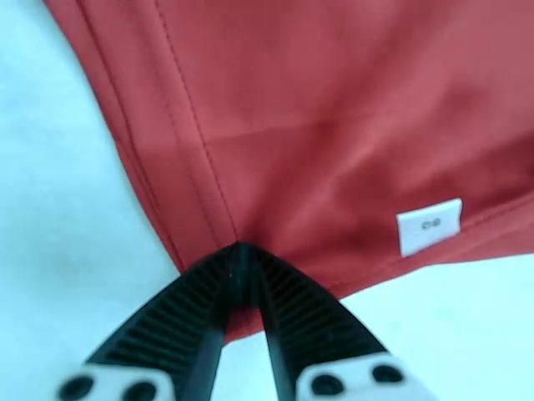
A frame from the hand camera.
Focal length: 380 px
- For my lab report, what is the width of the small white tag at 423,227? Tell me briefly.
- The real width of the small white tag at 423,227 is roughly 14 mm.
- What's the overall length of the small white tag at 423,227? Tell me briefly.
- The longest measurement of the small white tag at 423,227 is around 23 mm.
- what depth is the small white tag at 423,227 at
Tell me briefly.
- The z-distance from the camera to the small white tag at 423,227 is 134 mm.
